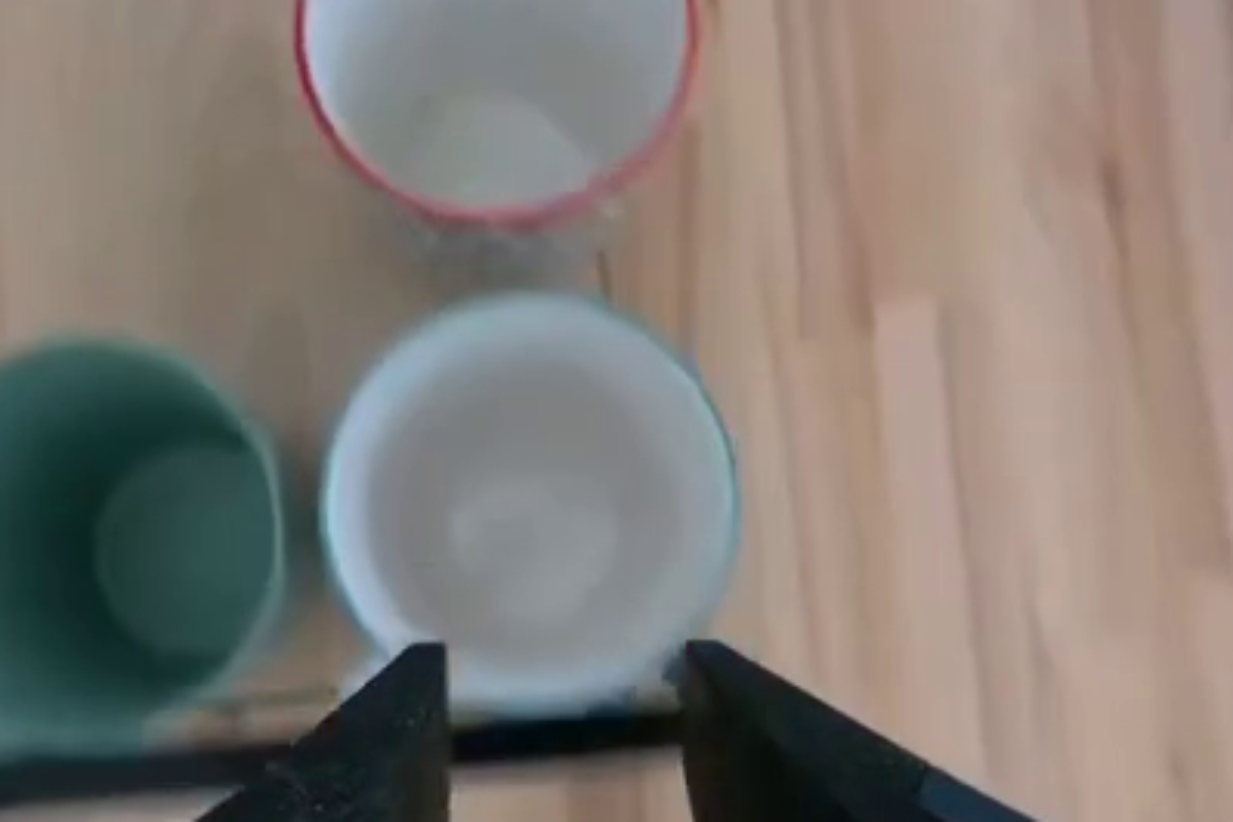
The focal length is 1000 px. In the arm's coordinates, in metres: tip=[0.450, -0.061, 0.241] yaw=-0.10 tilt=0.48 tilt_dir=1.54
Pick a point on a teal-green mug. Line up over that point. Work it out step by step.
Teal-green mug: at (81, 533)
Going straight down, the gripper lands at: (548, 653)
Offset right in the image ≈ -0.135 m
Offset up in the image ≈ 0.032 m
Image right, in the arm's axes = (cos(yaw), sin(yaw)) = (cos(-0.10), sin(-0.10)) = (0.995, -0.100)
Image up, in the arm's axes = (-sin(yaw), cos(yaw)) = (0.100, 0.995)
Move = offset right × image right + offset up × image up = -0.135 × (0.995, -0.100) + 0.032 × (0.100, 0.995) = (-0.131, 0.045) m
New position = tip + move = (0.450, -0.061) + (-0.131, 0.045) = (0.319, -0.016) m
Distance to move = √((-0.131)² + 0.045²) = 0.139 m
Already lined up (within 0.02 m)? 0.139 ≥ 0.02, so no
